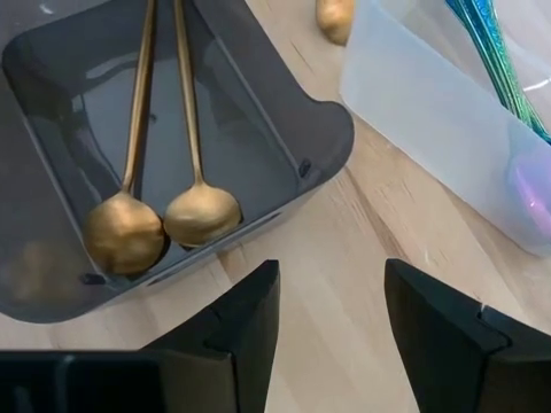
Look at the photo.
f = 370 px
Q1. Would nudging the camera rightward bring the slim iridescent teal utensil located at (503, 80) closer to the middle of the view?
A: yes B: no
A1. A

Q2. Suppose the gold spoon located at (204, 212) is to be moved into the slim iridescent teal utensil located at (503, 80)'s column of the photo. Is the needed shift toward the right?
A: no B: yes
A2. B

Q3. If this picture were rotated 90 degrees clockwise, which of the gold spoon located at (204, 212) or the slim iridescent teal utensil located at (503, 80) would be further left?
A: the gold spoon B: the slim iridescent teal utensil
A3. A

